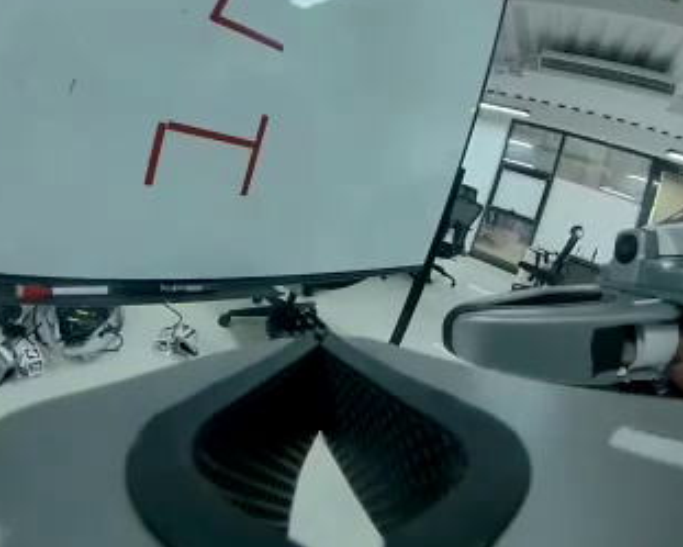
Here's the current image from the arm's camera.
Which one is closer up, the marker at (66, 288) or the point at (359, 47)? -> the marker at (66, 288)
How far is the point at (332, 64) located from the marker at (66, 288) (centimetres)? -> 49.7 cm
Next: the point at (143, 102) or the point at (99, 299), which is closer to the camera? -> the point at (143, 102)
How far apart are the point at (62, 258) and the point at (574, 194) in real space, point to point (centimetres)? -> 585.1 cm
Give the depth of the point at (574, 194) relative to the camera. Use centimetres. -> 449.5 cm
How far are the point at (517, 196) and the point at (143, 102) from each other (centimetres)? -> 560.7 cm
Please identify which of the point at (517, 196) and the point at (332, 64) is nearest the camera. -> the point at (332, 64)
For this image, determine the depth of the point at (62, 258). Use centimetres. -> 32.8 cm
